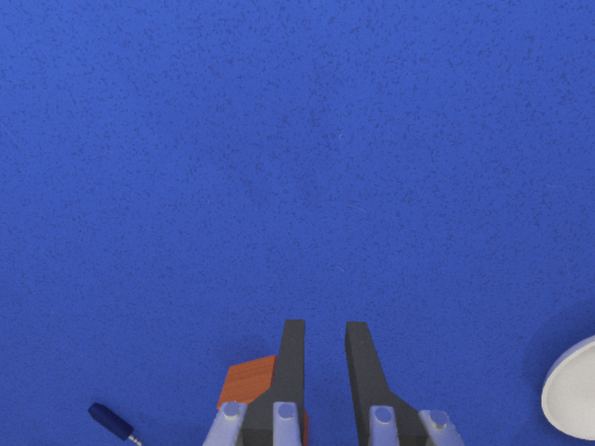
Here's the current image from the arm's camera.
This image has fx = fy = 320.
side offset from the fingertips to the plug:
15.3 centimetres left.
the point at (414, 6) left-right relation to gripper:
Right.
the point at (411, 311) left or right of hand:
Right.
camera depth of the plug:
24.1 centimetres.
